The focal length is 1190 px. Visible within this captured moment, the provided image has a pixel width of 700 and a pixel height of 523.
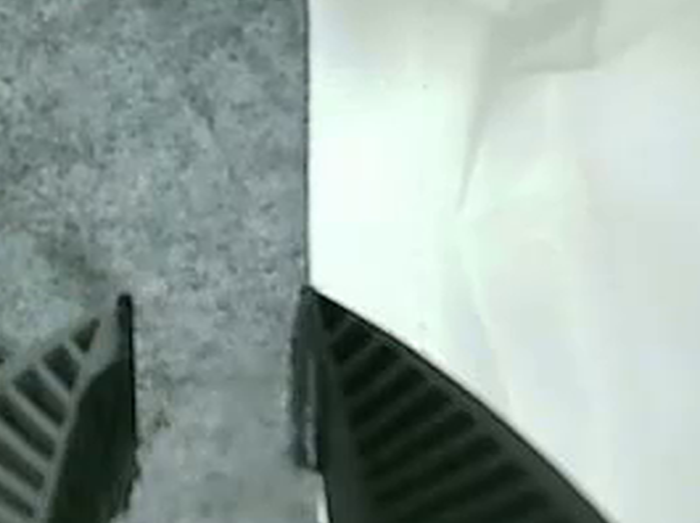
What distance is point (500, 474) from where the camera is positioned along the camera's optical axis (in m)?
0.104

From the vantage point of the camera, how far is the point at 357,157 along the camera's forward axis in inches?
6.52

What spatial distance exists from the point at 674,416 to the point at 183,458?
7.6cm

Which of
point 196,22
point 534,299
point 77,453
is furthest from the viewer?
point 534,299

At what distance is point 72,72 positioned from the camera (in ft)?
0.505

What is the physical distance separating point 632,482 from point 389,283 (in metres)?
0.054

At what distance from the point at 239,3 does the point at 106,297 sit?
0.156 ft

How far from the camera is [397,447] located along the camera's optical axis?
108mm

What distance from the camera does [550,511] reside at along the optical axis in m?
0.099

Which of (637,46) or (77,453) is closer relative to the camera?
(77,453)

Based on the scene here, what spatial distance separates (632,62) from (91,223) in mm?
77

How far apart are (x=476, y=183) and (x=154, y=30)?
0.165 ft

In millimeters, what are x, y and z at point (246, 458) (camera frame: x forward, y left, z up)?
(188, 16, -30)

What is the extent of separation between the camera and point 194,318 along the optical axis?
17.5cm

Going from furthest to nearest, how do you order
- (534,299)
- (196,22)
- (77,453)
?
(534,299)
(196,22)
(77,453)

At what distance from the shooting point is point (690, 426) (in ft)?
0.638

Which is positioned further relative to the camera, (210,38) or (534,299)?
(534,299)

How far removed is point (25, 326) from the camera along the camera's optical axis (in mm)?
172

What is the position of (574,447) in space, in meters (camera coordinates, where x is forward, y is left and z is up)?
(0.194, -0.035, -0.029)

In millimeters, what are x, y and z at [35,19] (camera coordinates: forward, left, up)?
(150, 41, 31)

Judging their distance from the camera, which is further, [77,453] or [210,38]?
[210,38]

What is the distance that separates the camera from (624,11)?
16.0cm

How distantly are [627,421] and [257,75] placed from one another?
3.21 inches
